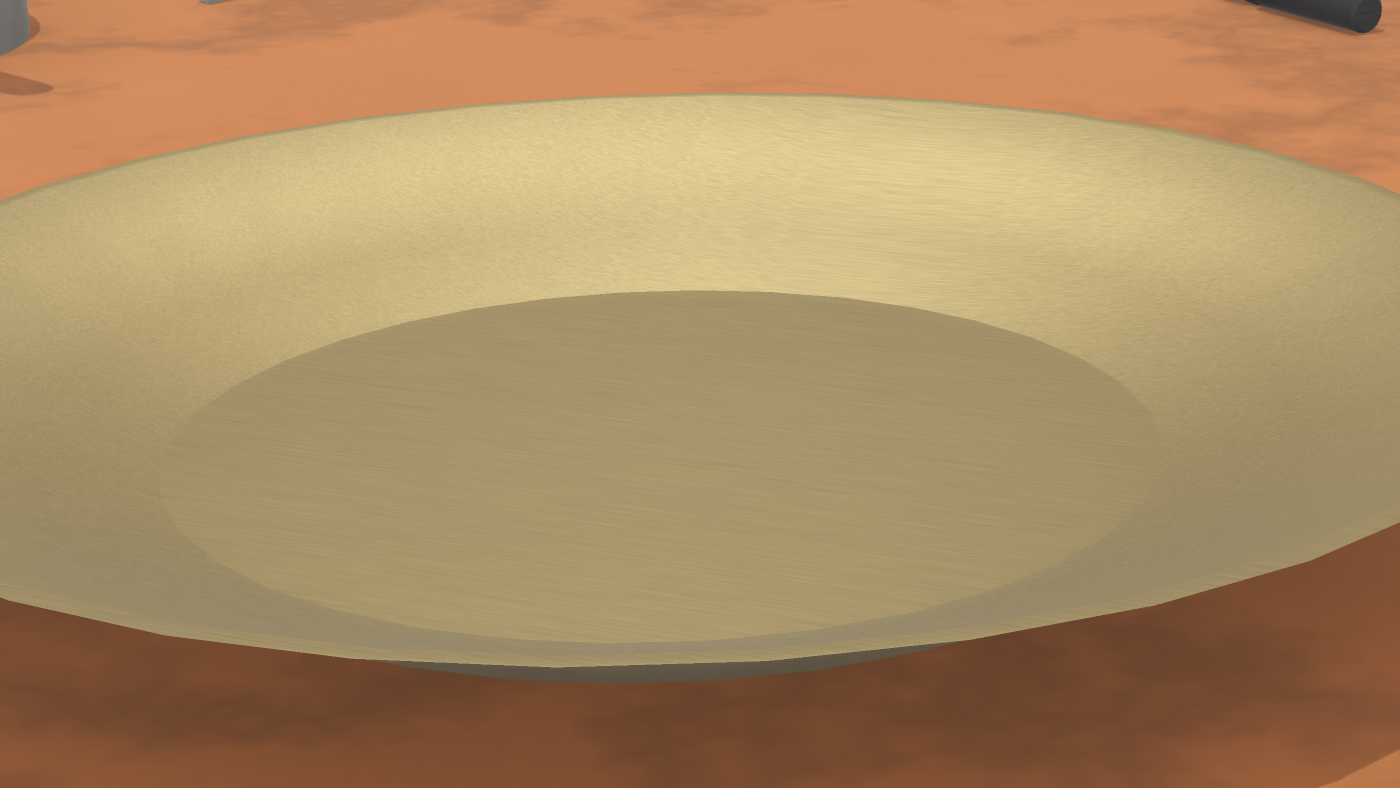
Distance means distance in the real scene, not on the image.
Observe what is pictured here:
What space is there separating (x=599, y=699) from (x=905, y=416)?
0.313ft

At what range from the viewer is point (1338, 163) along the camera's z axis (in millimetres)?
576

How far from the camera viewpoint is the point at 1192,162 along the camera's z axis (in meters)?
0.493

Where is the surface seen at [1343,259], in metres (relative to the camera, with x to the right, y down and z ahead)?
(0.098, -0.020, 0.453)

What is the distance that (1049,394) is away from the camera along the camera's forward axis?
0.443 meters

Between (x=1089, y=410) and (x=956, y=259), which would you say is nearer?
(x=1089, y=410)

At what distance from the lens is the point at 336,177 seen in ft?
1.679

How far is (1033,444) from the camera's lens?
1.387ft

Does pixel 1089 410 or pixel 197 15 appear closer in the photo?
pixel 1089 410

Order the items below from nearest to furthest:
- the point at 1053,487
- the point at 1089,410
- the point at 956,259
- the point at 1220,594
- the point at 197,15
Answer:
the point at 1220,594, the point at 1053,487, the point at 1089,410, the point at 956,259, the point at 197,15

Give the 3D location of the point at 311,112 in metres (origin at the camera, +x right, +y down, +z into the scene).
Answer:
(-0.083, -0.060, 0.636)

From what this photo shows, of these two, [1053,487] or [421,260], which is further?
[421,260]

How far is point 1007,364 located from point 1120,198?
5.1cm

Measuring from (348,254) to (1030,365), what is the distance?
4.66 inches

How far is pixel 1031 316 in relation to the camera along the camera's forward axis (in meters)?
0.473

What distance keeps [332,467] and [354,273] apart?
78 millimetres

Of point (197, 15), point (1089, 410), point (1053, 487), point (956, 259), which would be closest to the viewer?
point (1053, 487)

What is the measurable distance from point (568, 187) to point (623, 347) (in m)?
0.058

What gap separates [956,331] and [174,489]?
0.424ft

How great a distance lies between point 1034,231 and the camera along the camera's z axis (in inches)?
19.44

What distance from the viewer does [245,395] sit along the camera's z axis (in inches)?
17.78

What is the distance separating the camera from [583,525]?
1.306 feet

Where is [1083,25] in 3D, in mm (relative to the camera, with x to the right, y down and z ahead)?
(90, -86, 697)
